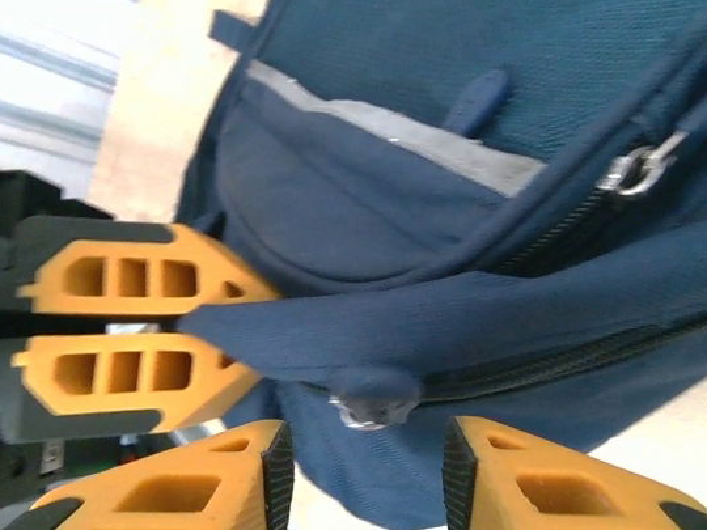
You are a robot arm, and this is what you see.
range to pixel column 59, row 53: 59.9 cm
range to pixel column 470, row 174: 11.5 cm
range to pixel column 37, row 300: 13.3 cm
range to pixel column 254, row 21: 41.6 cm
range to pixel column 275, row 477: 8.7 cm
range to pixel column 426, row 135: 13.4 cm
